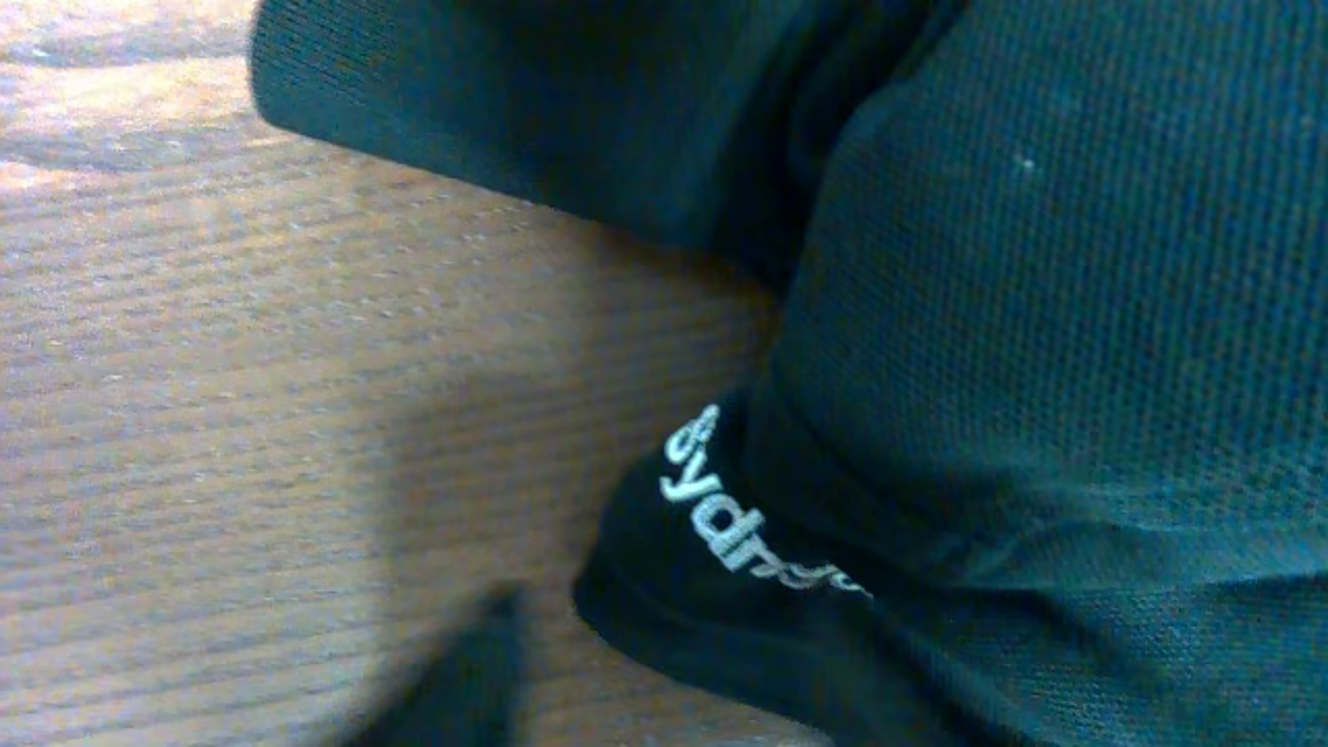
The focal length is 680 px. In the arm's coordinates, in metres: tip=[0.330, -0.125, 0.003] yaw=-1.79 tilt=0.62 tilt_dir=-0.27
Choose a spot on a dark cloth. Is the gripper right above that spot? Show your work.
Dark cloth: pixel (970, 540)
Spot straight below the gripper: (661, 607)
Offset right in the image ≈ 0.036 m
Offset up in the image ≈ 0.012 m
Image right, in the arm's axes = (cos(yaw), sin(yaw)) = (cos(-1.79), sin(-1.79)) = (-0.217, -0.976)
Image up, in the arm's axes = (-sin(yaw), cos(yaw)) = (0.976, -0.217)
Move = offset right × image right + offset up × image up = 0.036 × (-0.217, -0.976) + 0.012 × (0.976, -0.217) = (0.004, -0.038) m
New position = tip + move = (0.330, -0.125) + (0.004, -0.038) = (0.334, -0.163) m
Distance to move = √(0.004² + (-0.038)²) = 0.038 m
Lined up (within 0.02 m)? 0.038 ≥ 0.02, so no
